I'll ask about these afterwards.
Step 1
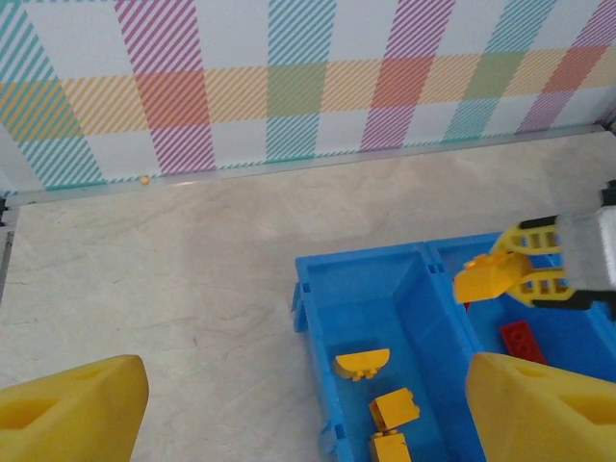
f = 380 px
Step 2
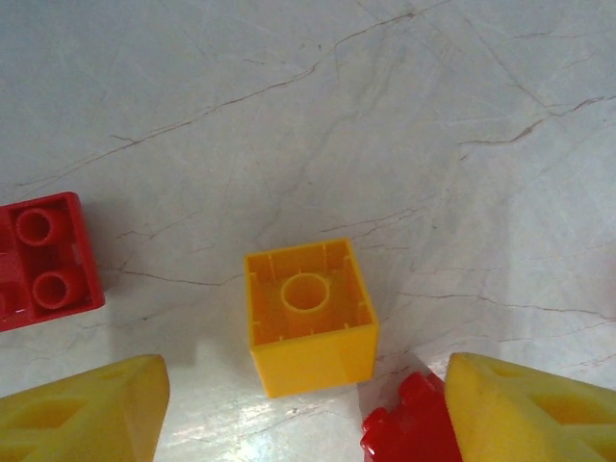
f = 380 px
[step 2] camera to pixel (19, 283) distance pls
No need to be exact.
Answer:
97 millimetres.
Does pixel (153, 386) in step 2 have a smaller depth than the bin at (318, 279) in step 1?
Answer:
Yes.
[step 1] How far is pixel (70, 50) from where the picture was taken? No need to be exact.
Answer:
438 millimetres.
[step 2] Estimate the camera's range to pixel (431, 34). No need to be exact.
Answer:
121 millimetres.
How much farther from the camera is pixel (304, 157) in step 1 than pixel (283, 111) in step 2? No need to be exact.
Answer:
559 millimetres.
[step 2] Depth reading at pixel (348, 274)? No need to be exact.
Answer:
109 millimetres.
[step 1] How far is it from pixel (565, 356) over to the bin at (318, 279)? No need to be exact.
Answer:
300 millimetres.
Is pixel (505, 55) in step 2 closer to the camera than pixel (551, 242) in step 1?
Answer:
Yes.
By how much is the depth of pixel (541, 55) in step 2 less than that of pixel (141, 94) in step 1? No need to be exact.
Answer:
380 millimetres.
